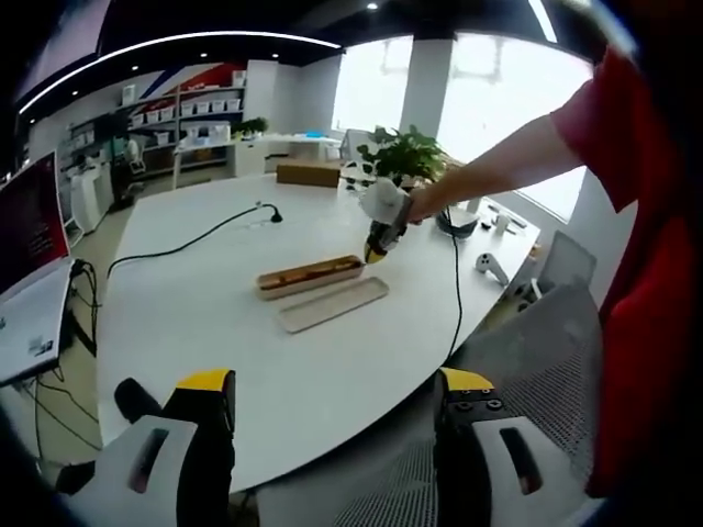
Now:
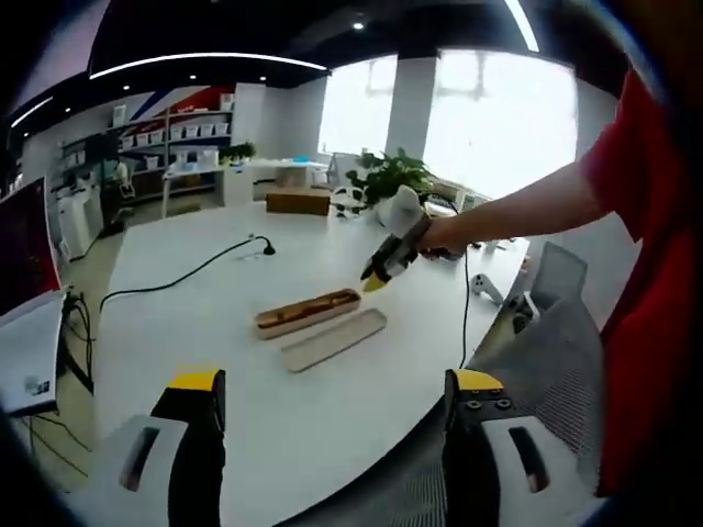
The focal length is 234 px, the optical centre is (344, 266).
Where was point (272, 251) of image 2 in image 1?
[280, 219]
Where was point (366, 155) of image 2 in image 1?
[378, 131]
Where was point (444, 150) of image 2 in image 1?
[457, 131]
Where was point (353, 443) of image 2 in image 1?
[345, 407]
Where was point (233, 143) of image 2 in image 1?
[245, 118]
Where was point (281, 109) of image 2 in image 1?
[294, 85]
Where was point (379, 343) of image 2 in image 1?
[379, 309]
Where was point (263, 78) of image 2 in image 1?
[275, 55]
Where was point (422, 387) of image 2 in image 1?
[419, 356]
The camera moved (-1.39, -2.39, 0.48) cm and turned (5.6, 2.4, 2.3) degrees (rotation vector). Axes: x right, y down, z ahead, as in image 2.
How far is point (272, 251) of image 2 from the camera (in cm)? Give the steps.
Same point in image 1: (280, 219)
Lens distortion: small
Corrected for the turn = (280, 219) rotated by (-5.6, -2.4, -2.3) degrees = (269, 245)
Disparity in y = 245 - 251 = -6 px, too small to triangulate
Estimated depth ≈ 68.0 cm
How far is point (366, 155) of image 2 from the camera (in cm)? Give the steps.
Same point in image 1: (378, 131)
Lens distortion: too large to triangulate
Estimated depth ≈ 102.3 cm
